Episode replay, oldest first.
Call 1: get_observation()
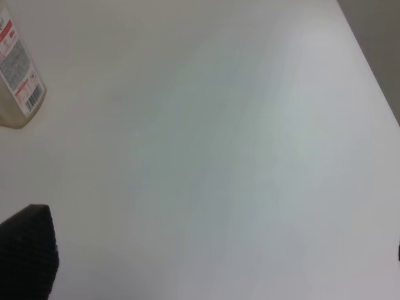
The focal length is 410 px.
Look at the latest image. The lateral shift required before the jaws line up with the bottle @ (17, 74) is 7.4 inches to the left.
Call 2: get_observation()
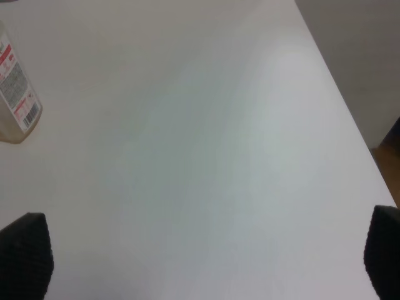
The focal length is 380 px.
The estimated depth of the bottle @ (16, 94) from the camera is 15.2 inches.
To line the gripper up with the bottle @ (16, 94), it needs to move 7.4 inches to the left.
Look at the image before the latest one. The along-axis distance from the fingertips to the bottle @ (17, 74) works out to 11.1 inches.
